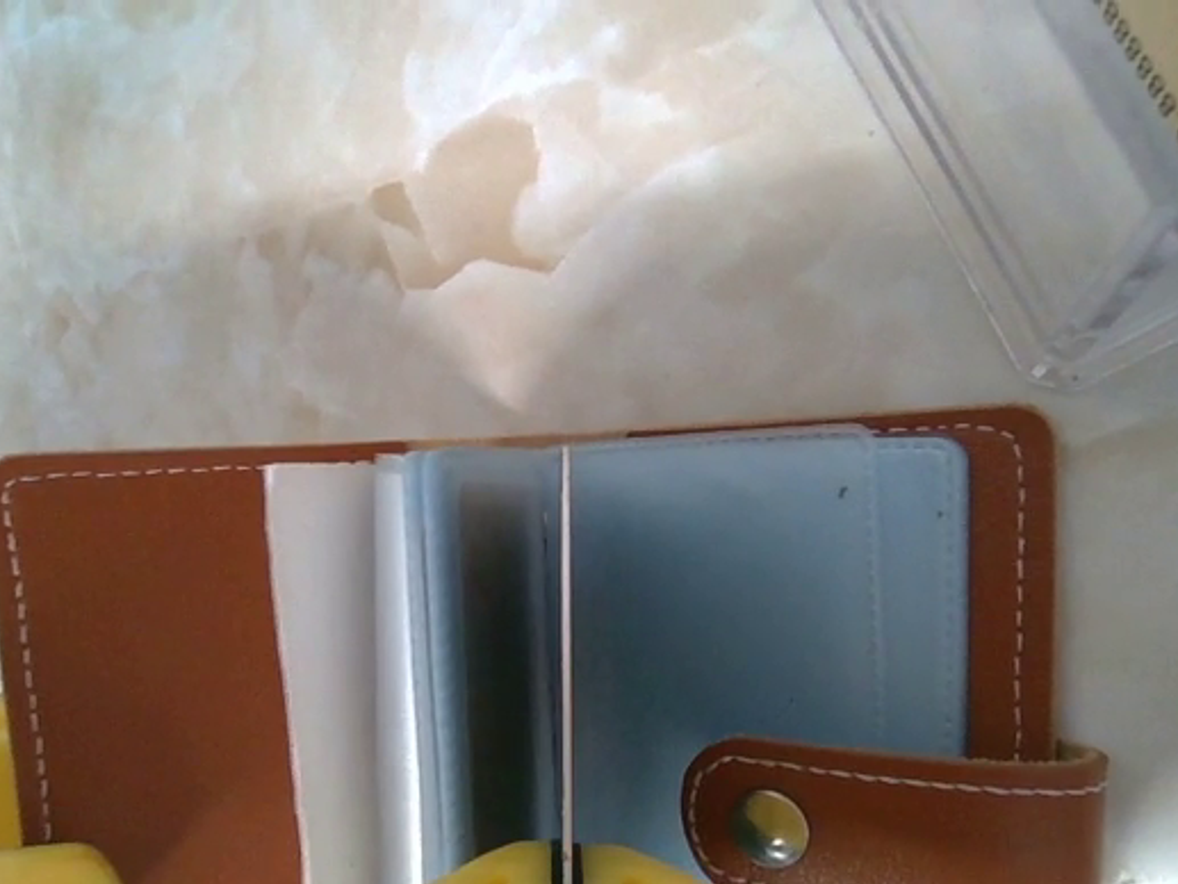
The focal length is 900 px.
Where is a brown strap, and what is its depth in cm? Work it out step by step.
Location: (971, 853)
Edges: (692, 841), (1100, 849)
Size in pixels = sqrt((1100 - 692)**2 + (849 - 841)**2) = 408 px
Actual size ~ 4.4 cm
Depth = focal length * actual size / size in pixels = 900 * 4.4 / 408 = 9.7 cm
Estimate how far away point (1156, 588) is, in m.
0.103
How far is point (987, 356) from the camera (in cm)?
11.0
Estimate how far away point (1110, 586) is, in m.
0.106
